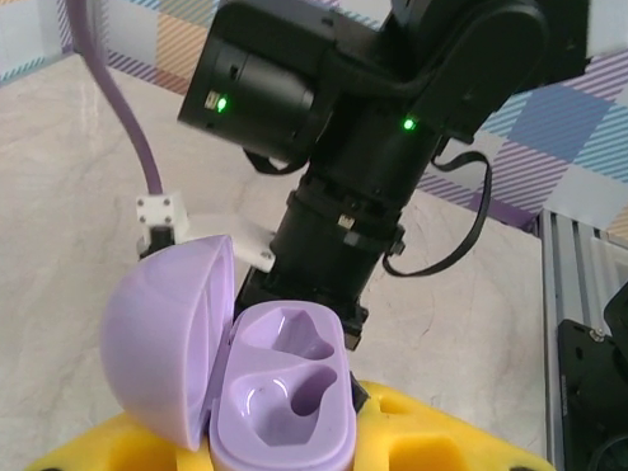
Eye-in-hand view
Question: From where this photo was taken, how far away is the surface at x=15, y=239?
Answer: 44.2 cm.

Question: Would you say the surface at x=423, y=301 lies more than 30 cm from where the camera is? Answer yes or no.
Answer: Yes.

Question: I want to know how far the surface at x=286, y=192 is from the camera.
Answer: 59.3 cm.

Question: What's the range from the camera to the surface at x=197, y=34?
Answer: 72.5 cm.

